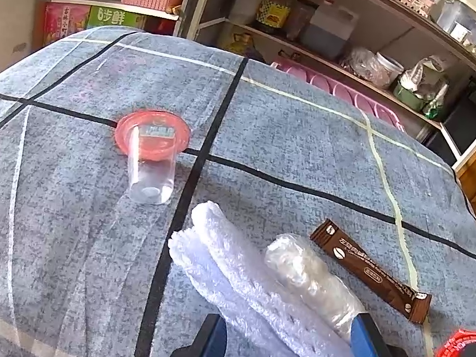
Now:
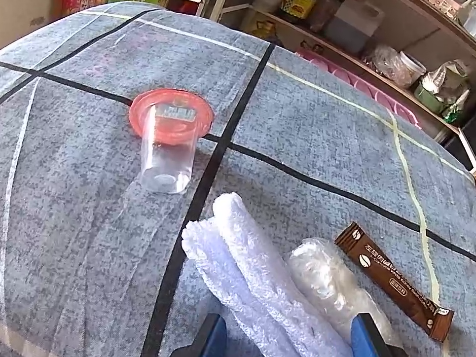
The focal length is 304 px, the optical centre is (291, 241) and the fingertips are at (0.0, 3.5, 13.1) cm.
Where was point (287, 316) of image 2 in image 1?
[266, 307]
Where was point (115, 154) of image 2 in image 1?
[105, 172]
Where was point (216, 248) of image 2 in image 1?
[198, 253]
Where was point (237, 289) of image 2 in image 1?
[220, 287]
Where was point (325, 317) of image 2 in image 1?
[303, 303]
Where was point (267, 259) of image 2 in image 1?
[242, 257]
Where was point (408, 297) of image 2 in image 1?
[384, 284]
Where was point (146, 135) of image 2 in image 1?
[131, 153]
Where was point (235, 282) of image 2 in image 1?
[217, 281]
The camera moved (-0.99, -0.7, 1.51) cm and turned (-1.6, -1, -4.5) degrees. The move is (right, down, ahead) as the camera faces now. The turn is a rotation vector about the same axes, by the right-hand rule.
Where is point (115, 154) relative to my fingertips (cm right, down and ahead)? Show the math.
Same point in image 1: (105, 172)
Lens distortion: too large to triangulate
Estimated depth ≈ 14.1 cm
Right of the camera ≈ -9.6 cm
Down from the camera ≈ -4.8 cm
From the fingertips = (right, down, depth) − fingertips = (-9.6, -4.8, 14.1) − (0.0, 3.5, 13.1) = (-9.6, -8.3, 1.0) cm
If I closed now, would that point be between the fingertips? no
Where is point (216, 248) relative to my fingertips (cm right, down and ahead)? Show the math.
Same point in image 1: (198, 253)
Lens distortion: small
Without the rotation = (198, 253) rotated by (1.6, 1, 4.5) degrees = (203, 237)
Disparity in x = 203 − 216 = -13 px
Pixels from centre = 203 − 291 = -88 px
Depth = (focal length × move right − pixels from centre × move ahead) / disparity = (304 × (-0.99) − (-88) × 1.51) / (-13) = (-300.96 − (-132.88)) / (-13) = -168.08 / (-13) = 12.9 cm
Right of the camera = (x − centre x) × depth / focal length = (216 − 291) × 12.9 / 304 = -3.2 cm
Down from the camera = (y − centre y) × depth / focal length = (248 − 241) × 12.9 / 304 = 0.3 cm
From the fingertips = (right, down, depth) − fingertips = (-3.2, 0.3, 12.9) − (0.0, 3.5, 13.1) = (-3.2, -3.2, -0.2) cm
If I closed now, would that point be between the fingertips? no
